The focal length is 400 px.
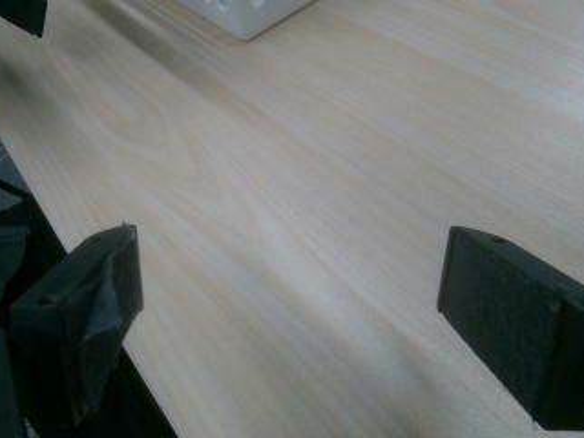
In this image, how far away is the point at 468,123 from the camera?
176mm

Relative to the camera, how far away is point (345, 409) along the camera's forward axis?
0.389 feet

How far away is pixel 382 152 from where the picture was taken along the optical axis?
0.563ft

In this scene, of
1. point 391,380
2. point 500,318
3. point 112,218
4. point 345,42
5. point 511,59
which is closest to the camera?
point 500,318

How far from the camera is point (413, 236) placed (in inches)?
5.85

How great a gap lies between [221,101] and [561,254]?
0.16 m

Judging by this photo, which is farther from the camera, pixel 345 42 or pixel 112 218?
pixel 345 42

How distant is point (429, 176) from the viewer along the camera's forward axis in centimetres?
16.3

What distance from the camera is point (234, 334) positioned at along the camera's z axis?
134 millimetres

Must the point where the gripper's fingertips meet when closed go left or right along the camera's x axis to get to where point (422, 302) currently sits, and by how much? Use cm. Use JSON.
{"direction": "right", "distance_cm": 4.5}

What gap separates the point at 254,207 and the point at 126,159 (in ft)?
0.24

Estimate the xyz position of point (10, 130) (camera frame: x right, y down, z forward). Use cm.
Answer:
(-15.8, -5.0, 20.7)

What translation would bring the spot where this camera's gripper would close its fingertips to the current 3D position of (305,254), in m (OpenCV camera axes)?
(0.007, 0.007, 0.036)

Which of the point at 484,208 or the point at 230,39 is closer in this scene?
the point at 484,208

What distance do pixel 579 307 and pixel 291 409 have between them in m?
0.08

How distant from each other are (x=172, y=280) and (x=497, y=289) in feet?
0.35

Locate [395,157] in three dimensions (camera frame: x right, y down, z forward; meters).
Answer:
(0.042, -0.025, 0.169)

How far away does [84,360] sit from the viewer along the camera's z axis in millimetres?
65

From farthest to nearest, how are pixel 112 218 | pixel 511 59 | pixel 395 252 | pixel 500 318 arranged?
pixel 511 59 → pixel 112 218 → pixel 395 252 → pixel 500 318

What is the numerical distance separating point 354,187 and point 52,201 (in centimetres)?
13.8

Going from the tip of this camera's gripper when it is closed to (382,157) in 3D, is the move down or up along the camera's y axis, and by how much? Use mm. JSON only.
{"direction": "up", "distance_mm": 32}

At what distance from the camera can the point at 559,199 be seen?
0.15 metres

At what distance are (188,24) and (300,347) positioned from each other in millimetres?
211

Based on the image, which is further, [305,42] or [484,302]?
[305,42]

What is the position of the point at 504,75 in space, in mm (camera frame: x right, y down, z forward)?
(96, -65, 190)

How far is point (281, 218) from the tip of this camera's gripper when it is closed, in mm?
46

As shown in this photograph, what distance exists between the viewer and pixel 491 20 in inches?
8.37
